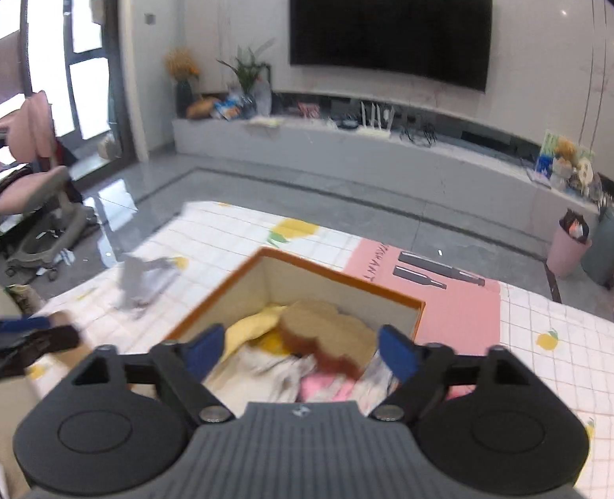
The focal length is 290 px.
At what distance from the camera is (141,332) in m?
0.371

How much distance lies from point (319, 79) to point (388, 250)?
1588 millimetres

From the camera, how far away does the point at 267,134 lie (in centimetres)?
182.2

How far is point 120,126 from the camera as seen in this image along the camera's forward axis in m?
2.047

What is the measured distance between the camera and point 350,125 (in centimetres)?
164.7

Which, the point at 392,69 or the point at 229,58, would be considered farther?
the point at 229,58

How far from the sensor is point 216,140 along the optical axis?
205.3 cm

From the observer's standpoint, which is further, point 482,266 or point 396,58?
point 396,58

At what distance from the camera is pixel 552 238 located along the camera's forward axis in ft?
4.083

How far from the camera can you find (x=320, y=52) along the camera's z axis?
1493 millimetres

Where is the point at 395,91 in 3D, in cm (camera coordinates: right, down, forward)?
(52.4, -93.8, 152.3)

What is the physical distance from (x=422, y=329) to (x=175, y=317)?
36.2cm

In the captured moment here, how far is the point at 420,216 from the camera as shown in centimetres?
145.0

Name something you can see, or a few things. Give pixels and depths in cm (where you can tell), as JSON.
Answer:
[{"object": "brown loofah sponge", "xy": [329, 334], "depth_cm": 29.6}, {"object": "yellow cloth", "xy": [250, 326], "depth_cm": 33.0}, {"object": "pink mat", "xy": [426, 292]}, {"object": "orange-rimmed box", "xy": [331, 274]}, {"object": "grey phone stand", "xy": [140, 282], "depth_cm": 39.6}]

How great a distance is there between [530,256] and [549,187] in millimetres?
416

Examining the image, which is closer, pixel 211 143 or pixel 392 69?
pixel 392 69

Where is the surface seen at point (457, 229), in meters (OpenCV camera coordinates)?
(0.762, -0.108, 1.360)

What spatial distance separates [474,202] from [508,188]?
0.715 ft
